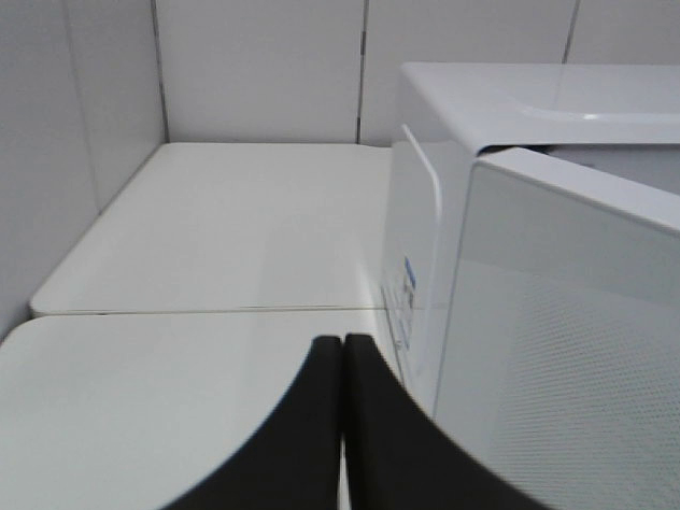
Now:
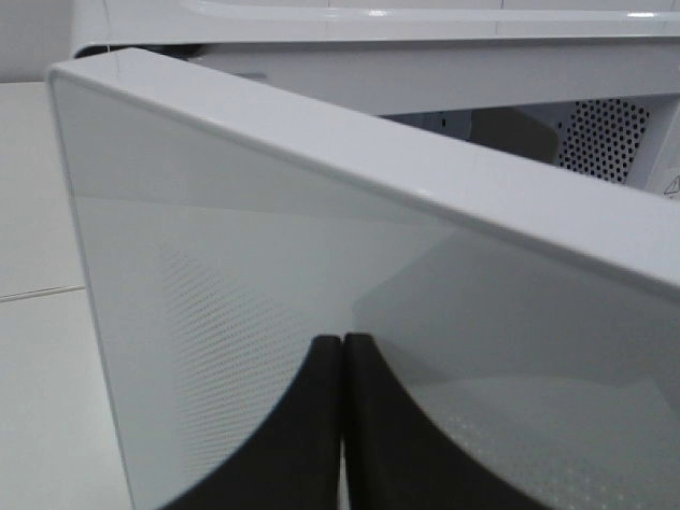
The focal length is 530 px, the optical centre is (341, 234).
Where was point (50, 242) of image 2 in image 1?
[336, 270]
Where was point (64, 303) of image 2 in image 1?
[353, 318]
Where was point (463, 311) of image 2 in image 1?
out of view
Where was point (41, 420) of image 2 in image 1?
hidden
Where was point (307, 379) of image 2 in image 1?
on the gripper
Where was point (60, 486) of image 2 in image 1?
hidden
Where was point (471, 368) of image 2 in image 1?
out of view
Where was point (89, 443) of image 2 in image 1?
hidden
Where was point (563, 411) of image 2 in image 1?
out of view
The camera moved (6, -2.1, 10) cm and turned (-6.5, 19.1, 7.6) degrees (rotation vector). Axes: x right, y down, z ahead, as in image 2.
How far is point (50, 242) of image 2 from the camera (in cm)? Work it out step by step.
Same point in image 1: (336, 270)
Lens distortion: small
Corrected for the turn = (336, 270) rotated by (6.5, -19.1, -7.6) degrees = (153, 222)
Parallax in x = 153 - 50 = 103 px
Pixels from centre = 153 - 341 = -188 px
Depth = (focal length · move right - pixels from centre · move ahead) / parallax = (530 · 6 - (-188) · 10) / 103 = (3180 - (-1880)) / 103 = 5060 / 103 = 49.1 cm
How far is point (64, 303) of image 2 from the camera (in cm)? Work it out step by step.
Same point in image 1: (353, 318)
Lens distortion: small
Corrected for the turn = (353, 318) rotated by (6.5, -19.1, -7.6) degrees = (180, 269)
Parallax in x = 180 - 64 = 116 px
Pixels from centre = 180 - 341 = -161 px
Depth = (focal length · move right - pixels from centre · move ahead) / parallax = (530 · 6 - (-161) · 10) / 116 = (3180 - (-1610)) / 116 = 4790 / 116 = 41.3 cm
